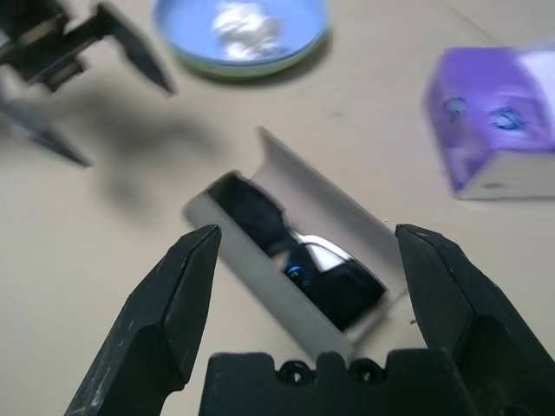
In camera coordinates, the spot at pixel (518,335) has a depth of 70 millimetres.
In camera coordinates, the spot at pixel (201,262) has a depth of 103 millimetres.
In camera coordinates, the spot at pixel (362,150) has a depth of 309 millimetres.
